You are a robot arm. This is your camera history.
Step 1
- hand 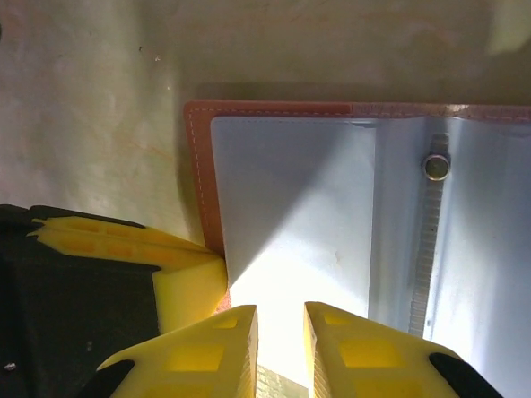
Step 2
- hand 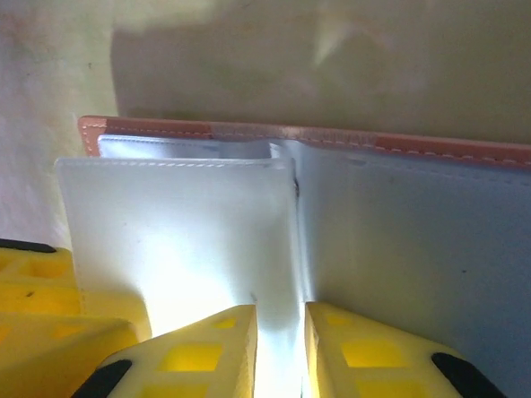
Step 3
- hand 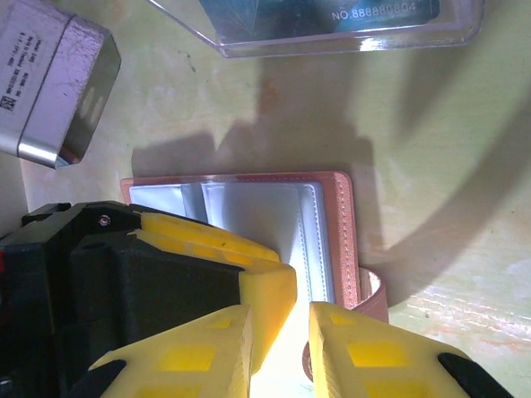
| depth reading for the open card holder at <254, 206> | 6 in |
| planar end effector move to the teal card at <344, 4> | right by 1 in / up by 3 in |
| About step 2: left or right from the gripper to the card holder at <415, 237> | right |
